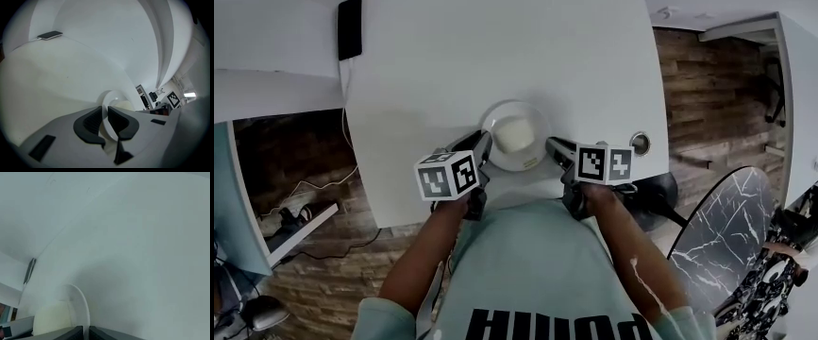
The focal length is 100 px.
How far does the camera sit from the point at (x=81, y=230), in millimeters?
Somewhere near 307 mm.
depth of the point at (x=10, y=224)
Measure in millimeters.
Estimated at 342 mm.
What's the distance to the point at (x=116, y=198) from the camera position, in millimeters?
The point at (x=116, y=198) sits about 297 mm away.
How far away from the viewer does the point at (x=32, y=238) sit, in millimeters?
Somewhere near 424 mm.
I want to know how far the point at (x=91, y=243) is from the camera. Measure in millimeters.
It's roughly 231 mm from the lens.
